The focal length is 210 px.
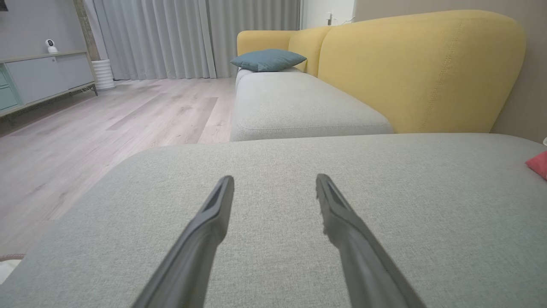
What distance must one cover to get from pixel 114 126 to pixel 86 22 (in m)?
1.97

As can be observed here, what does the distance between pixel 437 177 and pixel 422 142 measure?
0.17m

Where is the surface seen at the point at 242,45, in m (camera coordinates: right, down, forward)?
(-0.397, -1.487, 2.612)

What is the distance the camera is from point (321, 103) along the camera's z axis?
2.537 ft

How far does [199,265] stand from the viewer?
0.06 metres

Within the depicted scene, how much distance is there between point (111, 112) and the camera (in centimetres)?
186.1

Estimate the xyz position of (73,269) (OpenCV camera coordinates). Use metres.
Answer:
(-0.215, 0.114, 0.213)

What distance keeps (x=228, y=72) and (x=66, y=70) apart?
210.1 centimetres

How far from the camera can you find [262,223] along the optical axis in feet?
0.84

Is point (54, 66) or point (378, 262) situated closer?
point (378, 262)

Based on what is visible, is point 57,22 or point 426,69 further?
point 57,22

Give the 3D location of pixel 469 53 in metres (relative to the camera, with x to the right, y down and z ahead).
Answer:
(0.542, -0.304, 0.547)

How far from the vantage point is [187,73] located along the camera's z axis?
11.195 feet

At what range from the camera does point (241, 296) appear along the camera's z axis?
0.628 ft

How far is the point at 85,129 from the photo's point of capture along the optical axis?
1.52 metres

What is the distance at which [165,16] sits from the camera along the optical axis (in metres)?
3.00

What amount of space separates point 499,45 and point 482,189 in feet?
1.76

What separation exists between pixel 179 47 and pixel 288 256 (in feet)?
12.65

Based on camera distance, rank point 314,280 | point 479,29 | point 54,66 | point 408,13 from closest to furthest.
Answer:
1. point 314,280
2. point 479,29
3. point 408,13
4. point 54,66

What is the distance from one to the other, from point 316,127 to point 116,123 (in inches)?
66.26

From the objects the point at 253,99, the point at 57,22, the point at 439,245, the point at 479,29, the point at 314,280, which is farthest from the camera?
the point at 57,22

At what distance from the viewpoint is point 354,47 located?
3.399ft

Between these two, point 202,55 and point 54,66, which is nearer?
point 54,66
